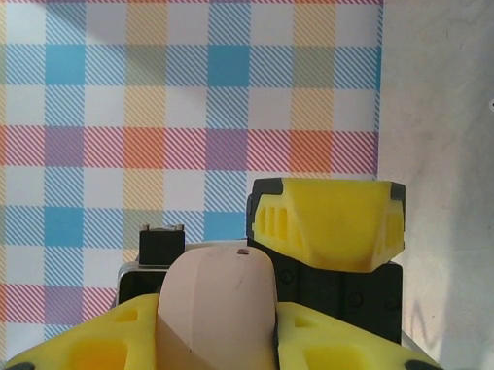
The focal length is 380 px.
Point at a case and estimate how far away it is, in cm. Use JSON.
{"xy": [219, 331], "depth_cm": 7.5}
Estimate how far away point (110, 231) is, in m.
0.827
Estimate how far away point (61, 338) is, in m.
0.070
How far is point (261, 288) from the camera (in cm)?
8.3
